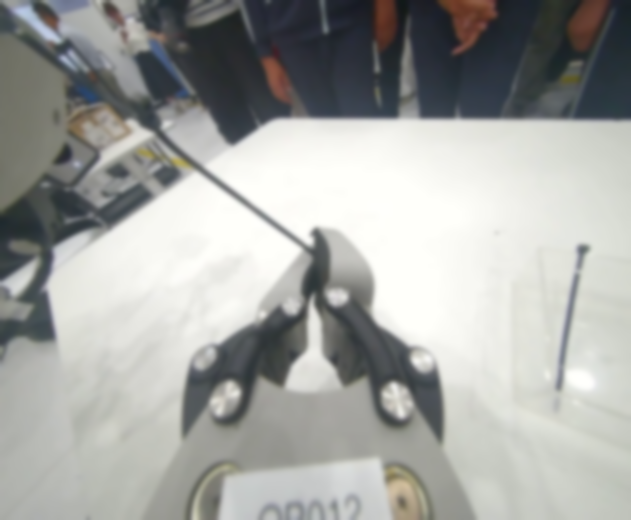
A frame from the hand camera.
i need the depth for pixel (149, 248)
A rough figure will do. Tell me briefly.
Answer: It's roughly 13 inches from the lens.
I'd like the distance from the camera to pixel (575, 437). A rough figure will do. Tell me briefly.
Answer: About 5 inches.
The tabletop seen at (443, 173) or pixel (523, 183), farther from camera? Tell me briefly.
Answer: The tabletop seen at (443, 173) is deeper.
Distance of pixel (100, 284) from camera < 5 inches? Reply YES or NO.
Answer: NO
